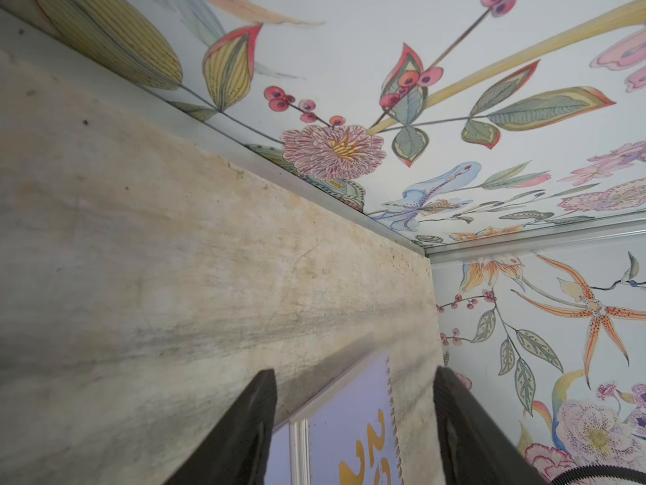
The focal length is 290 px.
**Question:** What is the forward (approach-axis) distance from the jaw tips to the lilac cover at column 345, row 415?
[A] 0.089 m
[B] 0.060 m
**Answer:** B

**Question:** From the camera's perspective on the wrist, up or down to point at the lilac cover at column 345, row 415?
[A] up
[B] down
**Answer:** B

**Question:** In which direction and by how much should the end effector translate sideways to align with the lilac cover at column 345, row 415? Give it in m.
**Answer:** 0.008 m to the left.

